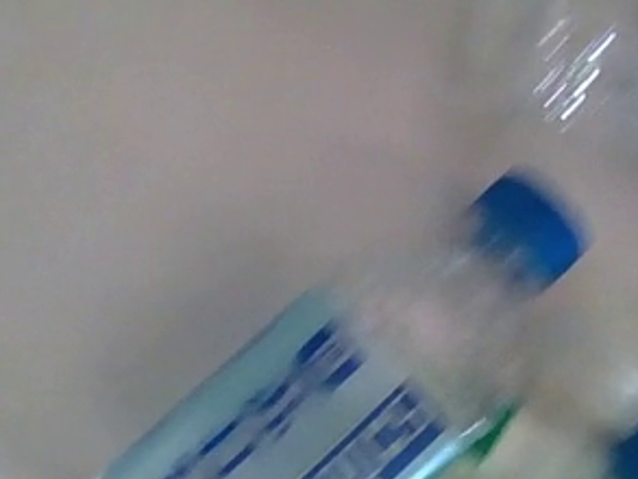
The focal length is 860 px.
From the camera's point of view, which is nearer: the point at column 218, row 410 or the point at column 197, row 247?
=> point at column 218, row 410
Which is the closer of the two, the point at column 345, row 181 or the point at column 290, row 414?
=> point at column 290, row 414
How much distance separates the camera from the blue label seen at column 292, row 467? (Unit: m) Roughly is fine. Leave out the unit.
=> 0.20
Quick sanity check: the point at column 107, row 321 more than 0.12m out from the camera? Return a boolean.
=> true
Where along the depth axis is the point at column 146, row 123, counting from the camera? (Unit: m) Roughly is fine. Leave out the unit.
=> 0.25
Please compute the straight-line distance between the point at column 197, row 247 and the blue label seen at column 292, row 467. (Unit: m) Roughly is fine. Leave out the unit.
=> 0.08
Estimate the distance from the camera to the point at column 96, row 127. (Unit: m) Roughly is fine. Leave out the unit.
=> 0.25
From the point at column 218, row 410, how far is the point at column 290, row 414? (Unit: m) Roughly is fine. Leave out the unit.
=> 0.02
